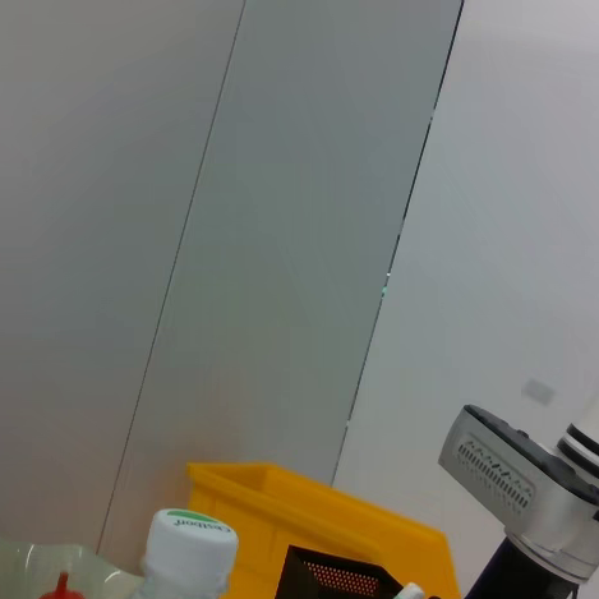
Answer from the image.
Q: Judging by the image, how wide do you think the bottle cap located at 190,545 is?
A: About 3.0 centimeters.
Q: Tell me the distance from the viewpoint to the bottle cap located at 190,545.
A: Approximately 26.7 centimeters.
